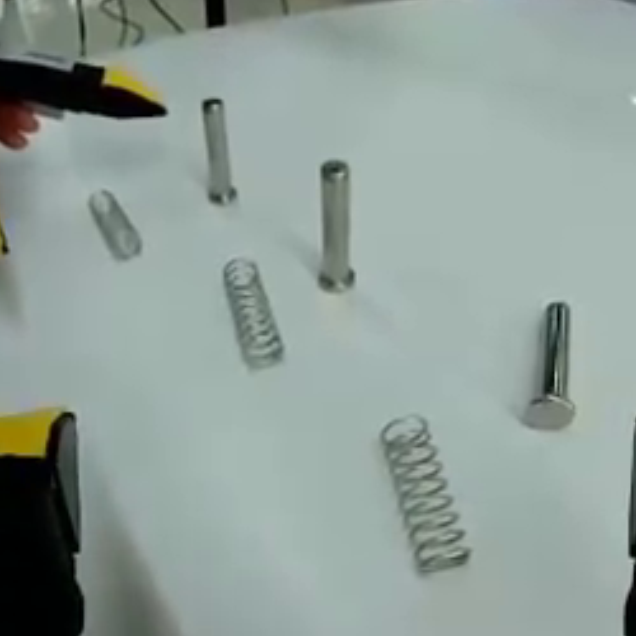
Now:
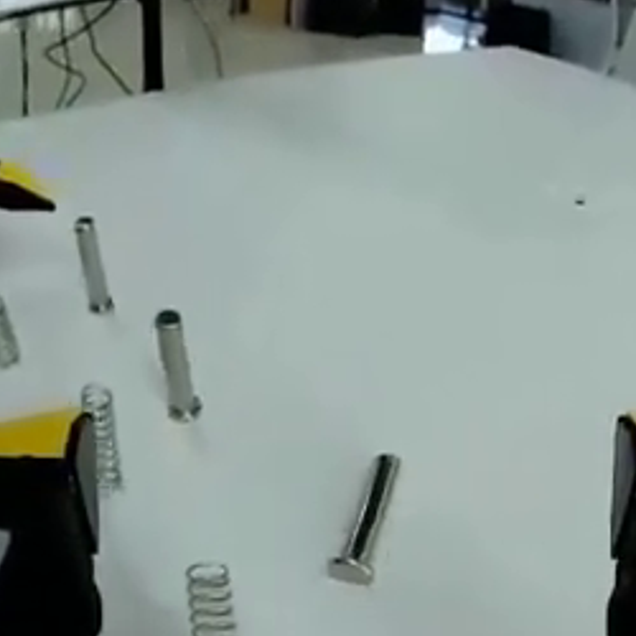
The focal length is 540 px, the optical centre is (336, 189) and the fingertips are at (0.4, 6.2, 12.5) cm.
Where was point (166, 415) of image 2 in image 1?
[317, 287]
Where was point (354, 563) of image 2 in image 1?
[557, 400]
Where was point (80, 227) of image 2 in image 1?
[208, 108]
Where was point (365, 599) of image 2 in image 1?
[565, 440]
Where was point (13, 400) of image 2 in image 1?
[137, 291]
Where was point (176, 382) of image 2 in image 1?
[334, 246]
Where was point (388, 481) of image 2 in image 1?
[562, 326]
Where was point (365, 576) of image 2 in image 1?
[566, 412]
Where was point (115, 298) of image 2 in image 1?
[237, 189]
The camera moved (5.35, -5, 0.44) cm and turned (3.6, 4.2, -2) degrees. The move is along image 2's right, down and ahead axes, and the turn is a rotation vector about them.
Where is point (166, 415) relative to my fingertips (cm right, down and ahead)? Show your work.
Same point in image 1: (317, 287)
Lens distortion: too large to triangulate
Depth by eye ≈ 23.3 cm
Right of the camera ≈ -8.1 cm
Down from the camera ≈ 10.9 cm
Offset = (right, down, depth) - fingertips = (-8.1, 10.9, 23.3) - (0.4, 6.2, 12.5) = (-8.5, 4.7, 10.8) cm
Between the fingers? no
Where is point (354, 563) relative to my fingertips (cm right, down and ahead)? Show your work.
Same point in image 1: (557, 400)
Lens distortion: too large to triangulate
Depth by eye ≈ 16.6 cm
Right of the camera ≈ 0.7 cm
Down from the camera ≈ 14.0 cm
Offset = (right, down, depth) - fingertips = (0.7, 14.0, 16.6) - (0.4, 6.2, 12.5) = (0.3, 7.8, 4.1) cm
Between the fingers? no
